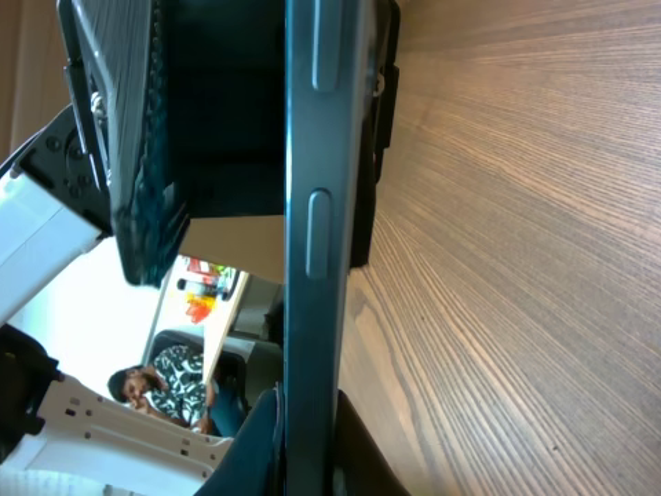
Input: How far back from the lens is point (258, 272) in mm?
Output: 931 mm.
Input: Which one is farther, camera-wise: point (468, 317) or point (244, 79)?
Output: Point (468, 317).
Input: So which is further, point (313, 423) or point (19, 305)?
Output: Point (19, 305).
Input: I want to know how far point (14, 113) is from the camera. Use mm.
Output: 728 mm.
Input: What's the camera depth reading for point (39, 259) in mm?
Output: 232 mm.
